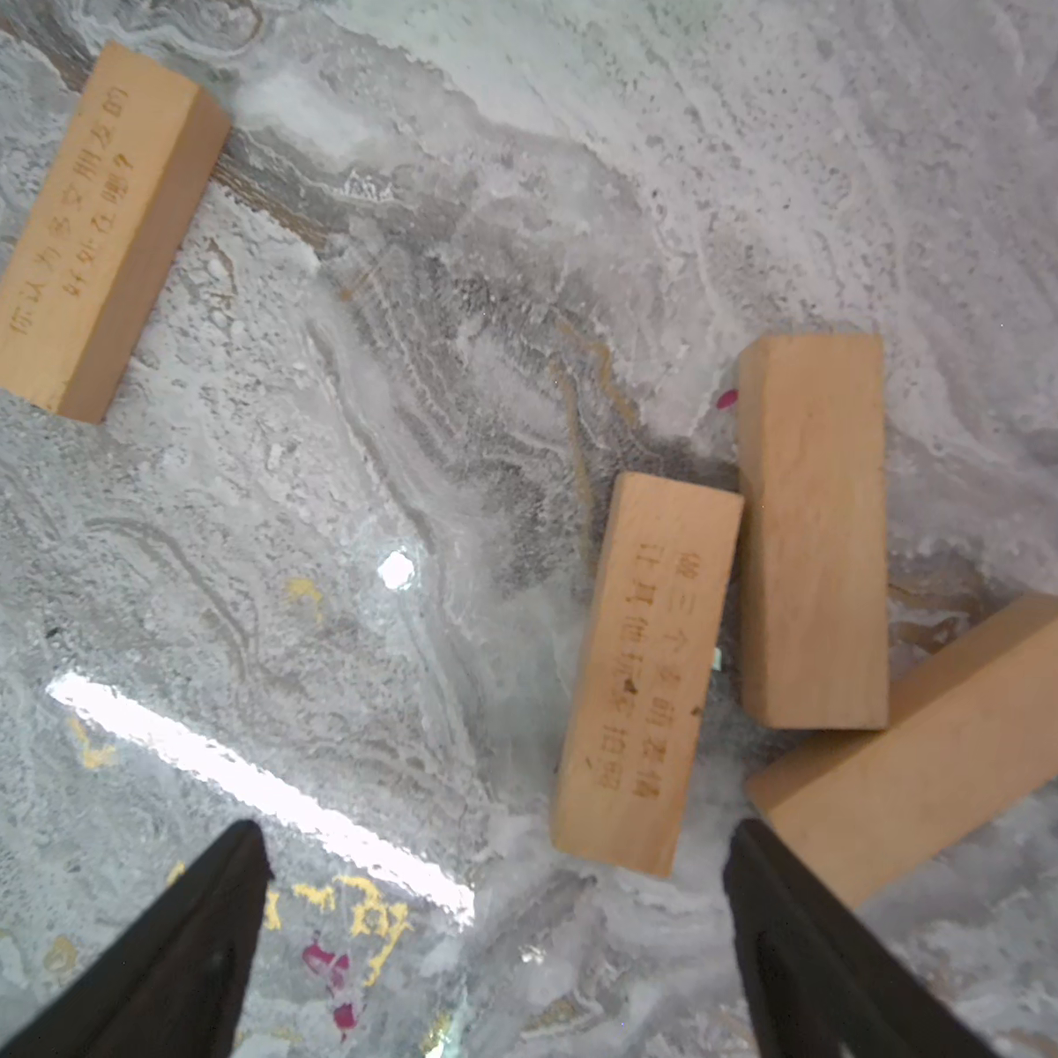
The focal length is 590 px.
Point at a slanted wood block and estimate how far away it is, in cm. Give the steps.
Position in the image: (145, 137)
Edge pixels: (30, 400), (173, 72)
Size in pixels = √((173 − 30)² + (400 − 72)²) = 358 px
Actual size ≈ 7.4 cm
Depth = focal length × actual size / size in pixels = 590 × 7.4 / 358 = 12.2 cm
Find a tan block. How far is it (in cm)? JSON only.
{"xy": [808, 413], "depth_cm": 12.2}
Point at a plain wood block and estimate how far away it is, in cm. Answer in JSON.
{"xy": [1031, 692], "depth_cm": 11.8}
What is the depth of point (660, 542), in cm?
12.3
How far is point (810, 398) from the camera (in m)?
0.122
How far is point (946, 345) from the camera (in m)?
0.134
